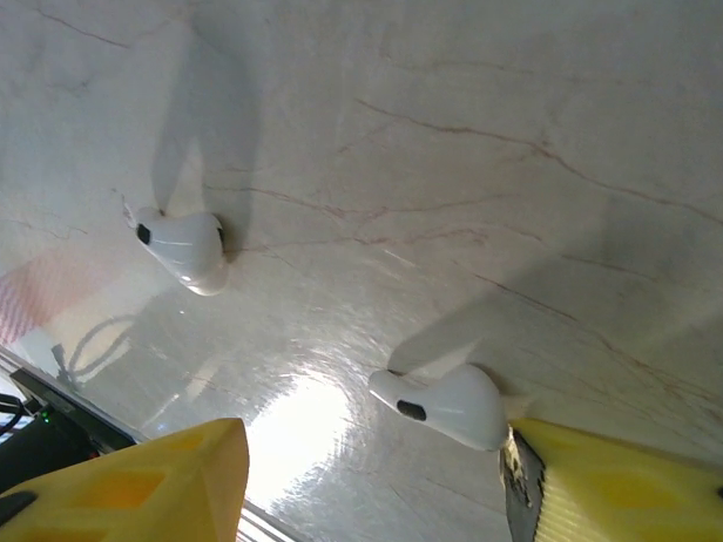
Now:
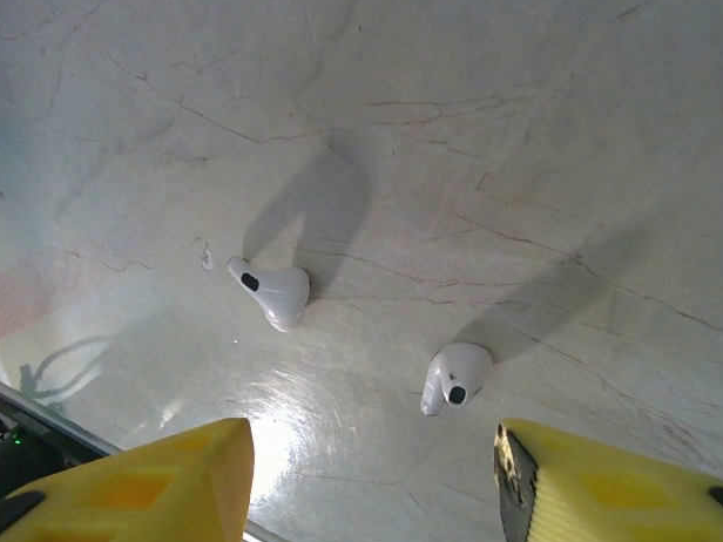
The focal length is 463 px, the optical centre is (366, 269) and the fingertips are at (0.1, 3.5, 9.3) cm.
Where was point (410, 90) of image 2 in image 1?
out of view
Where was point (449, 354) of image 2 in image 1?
[399, 315]
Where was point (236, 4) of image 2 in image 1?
out of view
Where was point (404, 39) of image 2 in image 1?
out of view
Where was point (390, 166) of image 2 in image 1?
[268, 44]
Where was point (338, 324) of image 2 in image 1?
[268, 282]
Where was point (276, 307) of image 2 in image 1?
[180, 265]
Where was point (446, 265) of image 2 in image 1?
[367, 186]
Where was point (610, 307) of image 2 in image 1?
[605, 226]
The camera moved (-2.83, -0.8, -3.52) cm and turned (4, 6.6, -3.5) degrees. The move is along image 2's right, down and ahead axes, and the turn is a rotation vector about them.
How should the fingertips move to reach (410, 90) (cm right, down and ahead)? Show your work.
Match in image 1: out of view, so can't triangulate
Depth by eye ≈ 10.0 cm
Right of the camera = (x - centre x) · depth / focal length = (410 - 366) · 10.0 / 463 = 1.0 cm
Down from the camera = (y - centre y) · depth / focal length = (90 - 269) · 10.0 / 463 = -3.9 cm
Offset = (right, down, depth) - fingertips = (1.0, -3.9, 10.0) - (0.1, 3.5, 9.3) = (0.9, -7.4, 0.7) cm
Is that point where the fingertips would close? no
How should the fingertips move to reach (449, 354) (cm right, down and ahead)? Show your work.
Match in image 1: (399, 315)
Lens distortion: small
Without the rotation = (399, 315) rotated by (-4, -6.6, 3.5) degrees = (342, 348)
Shift in x = 342 - 449 = -107 px
Pixels from centre = 342 - 366 = -24 px
Depth = (focal length · move right - pixels from centre · move ahead) / shift = (463 · (-2.83) - (-24) · (-3.52)) / (-107) = (-1310.29 - 84.48) / (-107) = -1394.77 / (-107) = 13.0 cm
Right of the camera = (x - centre x) · depth / focal length = (449 - 366) · 13.0 / 463 = 2.3 cm
Down from the camera = (y - centre y) · depth / focal length = (354 - 269) · 13.0 / 463 = 2.4 cm
Offset = (right, down, depth) - fingertips = (2.3, 2.4, 13.0) - (0.1, 3.5, 9.3) = (2.2, -1.1, 3.7) cm
Is that point where the fingertips would close? no
